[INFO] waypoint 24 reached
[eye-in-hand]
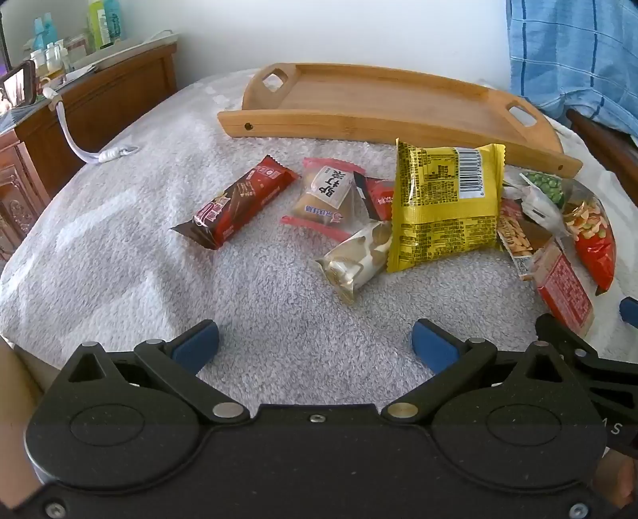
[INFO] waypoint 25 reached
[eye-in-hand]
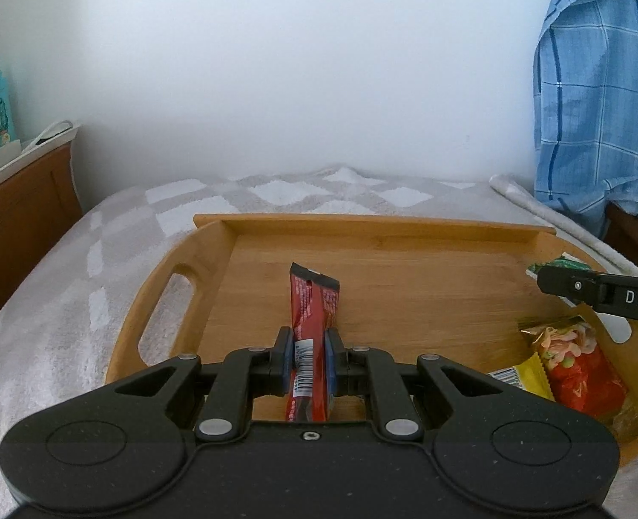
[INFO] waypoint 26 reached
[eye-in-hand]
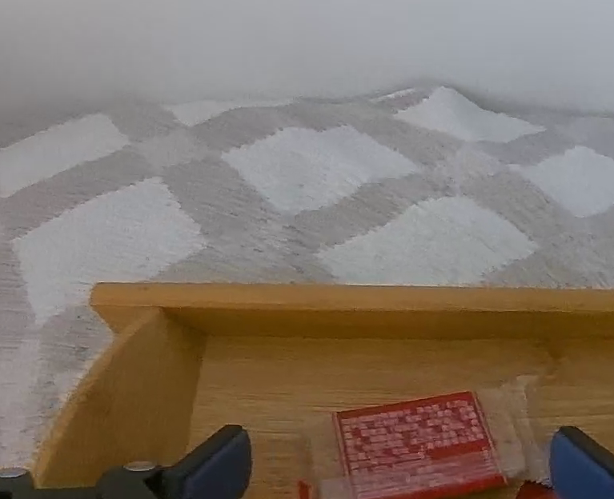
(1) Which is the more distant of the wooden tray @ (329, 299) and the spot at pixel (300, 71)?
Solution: spot at pixel (300, 71)
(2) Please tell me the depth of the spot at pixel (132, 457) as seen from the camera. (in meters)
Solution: 0.167
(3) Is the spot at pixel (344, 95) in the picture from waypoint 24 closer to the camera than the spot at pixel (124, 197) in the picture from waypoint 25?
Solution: yep
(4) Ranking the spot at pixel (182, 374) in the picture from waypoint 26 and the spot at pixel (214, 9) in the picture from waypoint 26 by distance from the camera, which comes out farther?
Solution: spot at pixel (214, 9) in the picture from waypoint 26
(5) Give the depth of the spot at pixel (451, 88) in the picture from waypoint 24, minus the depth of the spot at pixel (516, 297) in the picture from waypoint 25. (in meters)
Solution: 0.174
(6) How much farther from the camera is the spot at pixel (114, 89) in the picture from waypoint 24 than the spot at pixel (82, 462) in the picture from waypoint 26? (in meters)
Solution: 0.230
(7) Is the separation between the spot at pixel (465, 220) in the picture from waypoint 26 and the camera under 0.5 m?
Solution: yep
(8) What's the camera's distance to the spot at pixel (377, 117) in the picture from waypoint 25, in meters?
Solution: 0.465
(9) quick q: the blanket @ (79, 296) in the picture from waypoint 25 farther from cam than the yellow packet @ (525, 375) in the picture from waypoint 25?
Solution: yep
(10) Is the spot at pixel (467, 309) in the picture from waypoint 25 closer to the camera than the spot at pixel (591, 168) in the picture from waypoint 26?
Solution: yep
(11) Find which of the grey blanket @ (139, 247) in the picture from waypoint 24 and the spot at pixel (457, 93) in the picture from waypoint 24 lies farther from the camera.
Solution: spot at pixel (457, 93) in the picture from waypoint 24
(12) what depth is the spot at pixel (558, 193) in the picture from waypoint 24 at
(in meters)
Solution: 0.189
